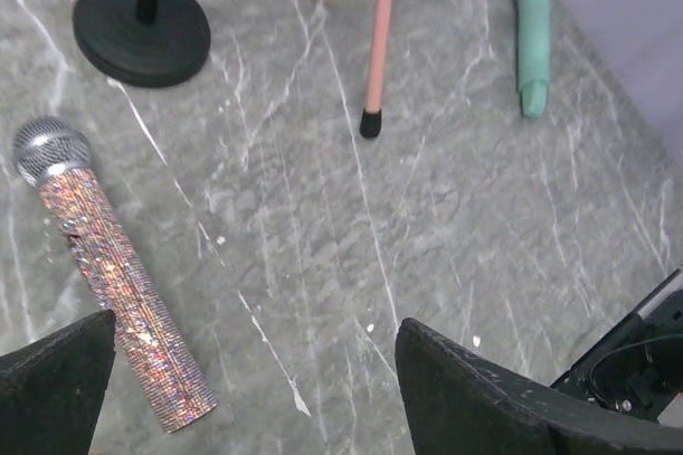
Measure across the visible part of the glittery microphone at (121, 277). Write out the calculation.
Actual span ≈ 22.2 cm
Endpoints: (33, 121), (200, 417)
Span in pixels = √((200 − 33)² + (417 − 121)²) = 340 px
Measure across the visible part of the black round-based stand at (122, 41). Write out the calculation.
Actual span ≈ 11.0 cm
Endpoints: (76, 41), (209, 41)
Span in pixels = 209 − 76 = 133 px
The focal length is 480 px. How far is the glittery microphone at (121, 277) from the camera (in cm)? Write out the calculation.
Depth = focal length × actual span ÷ span in pixels = 480 × 22.2 ÷ 340 = 31.3 cm
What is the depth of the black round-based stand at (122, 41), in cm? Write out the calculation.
Depth = focal length × actual span ÷ span in pixels = 480 × 11.0 ÷ 133 = 39.7 cm
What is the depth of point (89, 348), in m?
0.129
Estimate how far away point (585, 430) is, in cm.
6.5
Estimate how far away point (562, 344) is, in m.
0.461
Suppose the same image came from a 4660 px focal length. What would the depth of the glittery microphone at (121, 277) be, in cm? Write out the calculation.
Depth = focal length × actual span ÷ span in pixels = 4660 × 22.2 ÷ 340 = 304.3 cm
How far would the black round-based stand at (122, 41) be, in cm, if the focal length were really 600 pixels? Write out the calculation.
Depth = focal length × actual span ÷ span in pixels = 600 × 11.0 ÷ 133 = 49.6 cm
